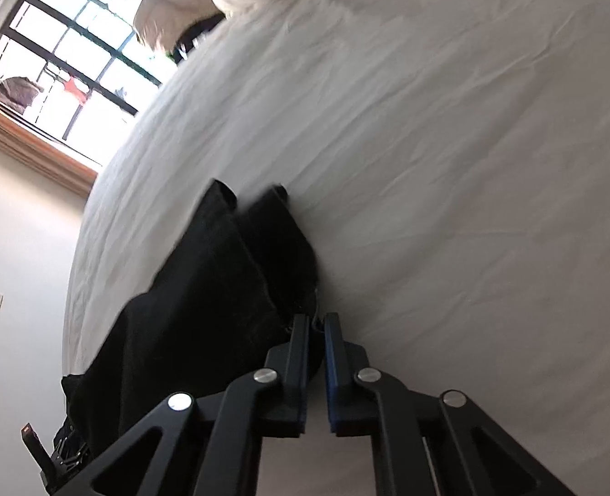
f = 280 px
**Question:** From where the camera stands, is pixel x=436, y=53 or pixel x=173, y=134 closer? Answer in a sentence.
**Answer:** Depth-wise, of pixel x=436, y=53 and pixel x=173, y=134, the nearer is pixel x=436, y=53.

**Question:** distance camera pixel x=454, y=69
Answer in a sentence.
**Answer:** The distance between the lens and pixel x=454, y=69 is 149 mm.

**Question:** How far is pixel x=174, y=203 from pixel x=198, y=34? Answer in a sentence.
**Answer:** A straight line from pixel x=174, y=203 to pixel x=198, y=34 would be 1787 mm long.

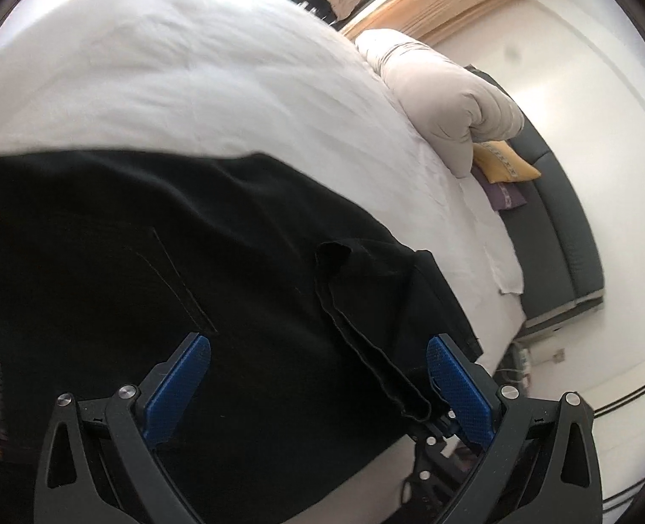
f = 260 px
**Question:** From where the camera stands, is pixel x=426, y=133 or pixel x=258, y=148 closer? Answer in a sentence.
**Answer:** Depth-wise, of pixel x=426, y=133 and pixel x=258, y=148, the nearer is pixel x=258, y=148.

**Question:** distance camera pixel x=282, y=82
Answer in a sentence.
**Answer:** The distance between the lens and pixel x=282, y=82 is 329 mm.

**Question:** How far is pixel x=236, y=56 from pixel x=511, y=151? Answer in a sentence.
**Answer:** A straight line from pixel x=236, y=56 to pixel x=511, y=151 would be 1573 mm long.

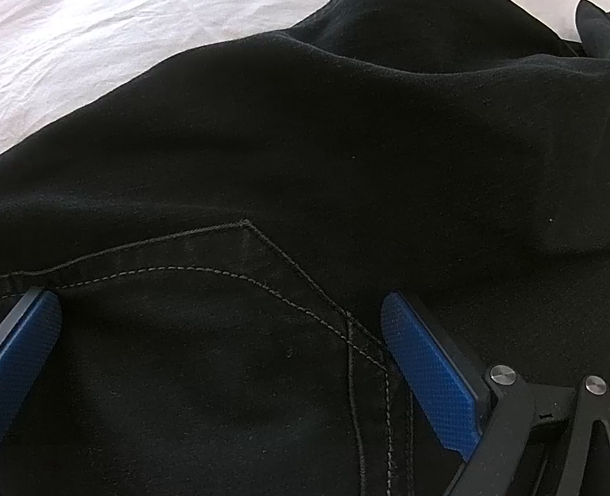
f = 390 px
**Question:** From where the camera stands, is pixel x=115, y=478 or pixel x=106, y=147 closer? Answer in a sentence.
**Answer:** Depth-wise, of pixel x=115, y=478 and pixel x=106, y=147, the nearer is pixel x=115, y=478.

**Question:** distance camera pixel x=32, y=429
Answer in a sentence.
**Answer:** The distance between the lens and pixel x=32, y=429 is 99 mm.

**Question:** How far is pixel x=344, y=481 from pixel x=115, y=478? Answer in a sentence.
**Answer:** A straight line from pixel x=344, y=481 to pixel x=115, y=478 would be 75 mm long.

